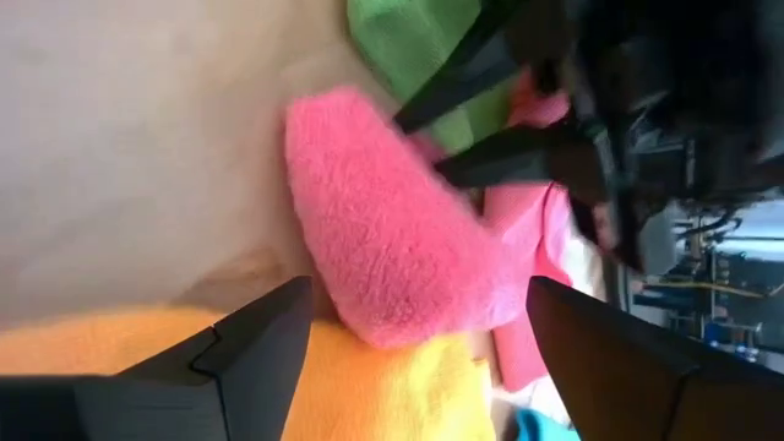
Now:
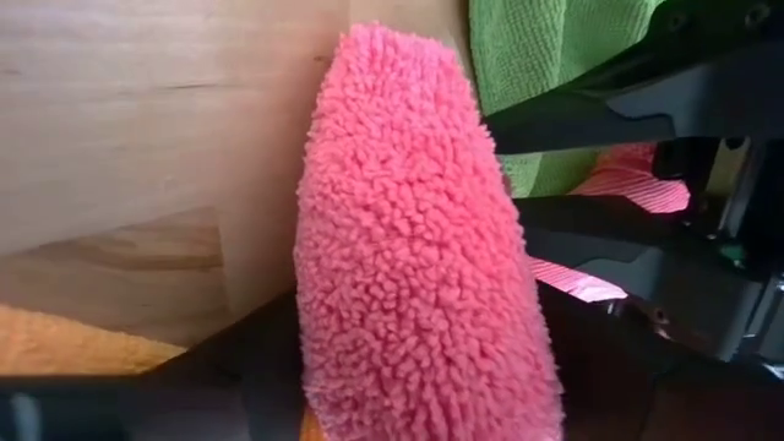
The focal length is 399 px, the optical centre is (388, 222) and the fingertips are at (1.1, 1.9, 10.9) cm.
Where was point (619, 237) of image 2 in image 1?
[517, 152]
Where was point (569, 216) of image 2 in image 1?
[484, 151]
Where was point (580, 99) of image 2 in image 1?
[440, 82]
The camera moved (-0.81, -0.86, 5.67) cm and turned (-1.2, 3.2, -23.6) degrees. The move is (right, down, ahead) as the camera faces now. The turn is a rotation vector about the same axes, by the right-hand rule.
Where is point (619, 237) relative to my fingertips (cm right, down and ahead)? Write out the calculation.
Match in image 1: (517, 152)
Lens distortion: small
With the camera's turn undone = (517, 152) rotated by (1.2, -3.2, 23.6) degrees = (512, 197)
Parallax in x = 512 - 619 = -107 px
Pixels from centre = 512 - 388 = 124 px
Depth = (focal length · move right - pixels from centre · move ahead) / parallax = (399 · (-0.81) - 124 · 5.67) / (-107) = (-323.19 - 703.08) / (-107) = -1026.27 / (-107) = 9.6 cm
Right of the camera = (x - centre x) · depth / focal length = (619 - 388) · 9.6 / 399 = 5.6 cm
Down from the camera = (y - centre y) · depth / focal length = (237 - 222) · 9.6 / 399 = 0.4 cm
From the fingertips = (right, down, depth) - fingertips = (5.6, 0.4, 9.6) - (1.1, 1.9, 10.9) = (4.5, -1.5, -1.3) cm
Between the fingers? no
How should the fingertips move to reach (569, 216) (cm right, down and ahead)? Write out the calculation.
Match in image 1: (484, 151)
Lens distortion: small
With the camera's turn undone = (484, 151) rotated by (1.2, -3.2, 23.6) degrees = (483, 183)
Parallax in x = 483 - 569 = -86 px
Pixels from centre = 483 - 388 = 95 px
Depth = (focal length · move right - pixels from centre · move ahead) / parallax = (399 · (-0.81) - 95 · 5.67) / (-86) = (-323.19 - 538.65) / (-86) = -861.84 / (-86) = 10.0 cm
Right of the camera = (x - centre x) · depth / focal length = (569 - 388) · 10.0 / 399 = 4.5 cm
Down from the camera = (y - centre y) · depth / focal length = (216 - 222) · 10.0 / 399 = -0.2 cm
From the fingertips = (right, down, depth) - fingertips = (4.5, -0.2, 10.0) - (1.1, 1.9, 10.9) = (3.4, -2.1, -0.9) cm
Between the fingers? no
